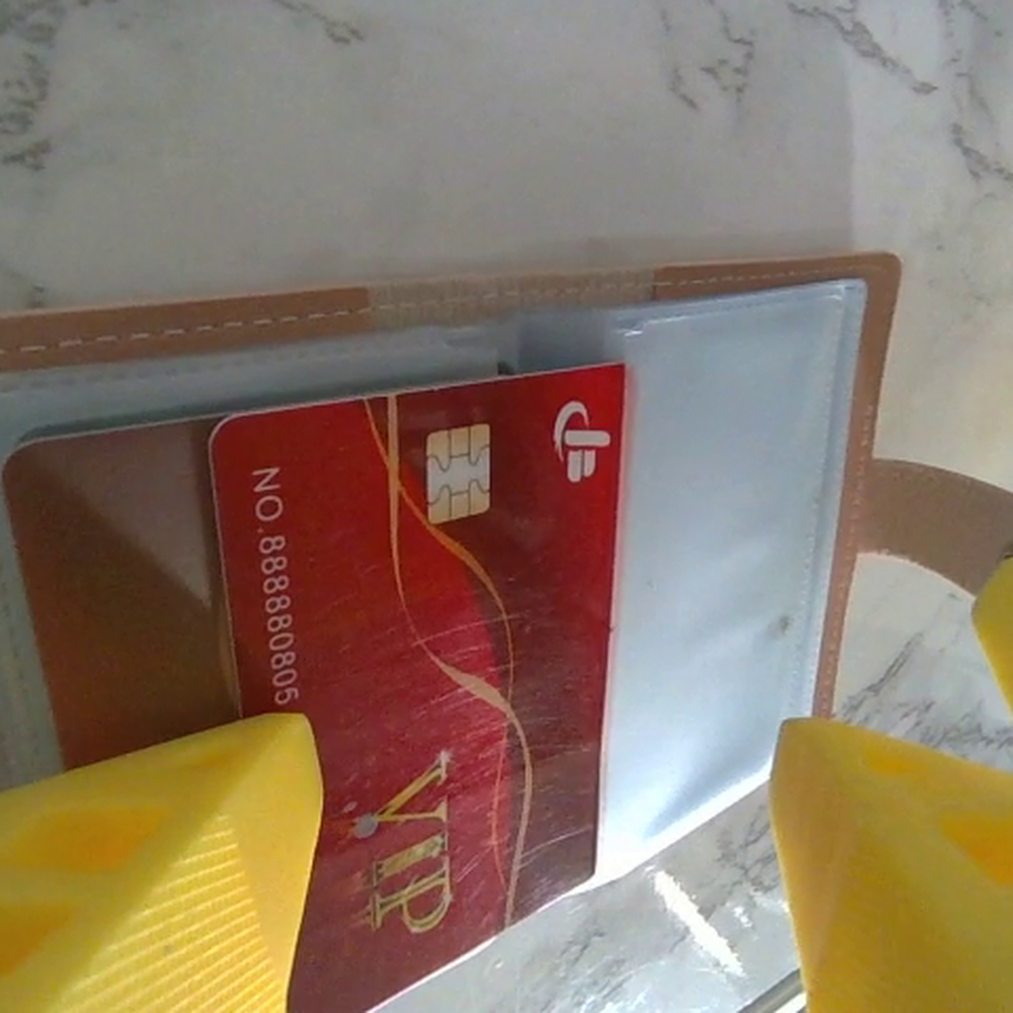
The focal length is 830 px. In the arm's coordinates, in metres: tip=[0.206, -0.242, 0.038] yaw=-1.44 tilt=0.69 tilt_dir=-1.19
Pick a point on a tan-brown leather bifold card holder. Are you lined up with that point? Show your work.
Tan-brown leather bifold card holder: at (393, 317)
Where the gripper would land if lowered vertically: (474, 701)
Gap right in the picture: about -0.001 m
Gap up in the picture: about 0.047 m
Picture right, in the arm's axes = (cos(yaw), sin(yaw)) = (cos(-1.44), sin(-1.44)) = (0.130, -0.991)
Picture up, in the arm's axes = (-sin(yaw), cos(yaw)) = (0.991, 0.130)
Move = gap right * picture right + gap up * picture up = -0.001 * (0.130, -0.991) + 0.047 * (0.991, 0.130) = (0.046, 0.007) m
Goal = tip + move = (0.206, -0.242) + (0.046, 0.007) = (0.252, -0.235) m
Distance to move = sqrt(0.046^2 + 0.007^2) = 0.047 m
Lined up (within 0.02 m)? 0.047 >= 0.02, so no
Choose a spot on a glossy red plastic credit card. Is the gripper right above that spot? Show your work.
Glossy red plastic credit card: at (425, 655)
Where the gripper would land if lowered vertically: (474, 701)
Gap right in the picture: about -0.007 m
Gap up in the picture: about 0.009 m
Picture right, in the arm's axes = (cos(yaw), sin(yaw)) = (cos(-1.44), sin(-1.44)) = (0.130, -0.991)
Picture up, in the arm's axes = (-sin(yaw), cos(yaw)) = (0.991, 0.130)
Move = gap right * picture right + gap up * picture up = -0.007 * (0.130, -0.991) + 0.009 * (0.991, 0.130) = (0.008, 0.008) m
Goal = tip + move = (0.206, -0.242) + (0.008, 0.008) = (0.214, -0.234) m
Distance to move = sqrt(0.008^2 + 0.008^2) = 0.011 m
Lined up (within 0.02 m)? 0.011 < 0.02, so yes
